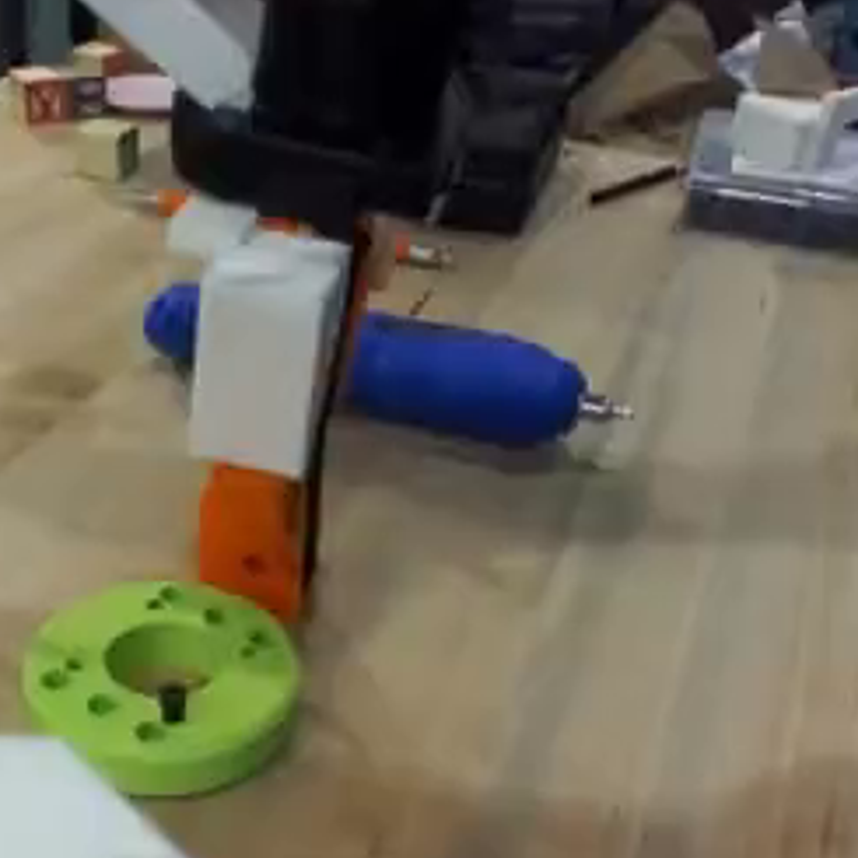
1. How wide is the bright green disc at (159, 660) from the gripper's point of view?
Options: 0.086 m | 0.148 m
0.086 m
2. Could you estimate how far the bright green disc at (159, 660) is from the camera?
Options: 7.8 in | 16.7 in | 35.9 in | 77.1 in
16.7 in
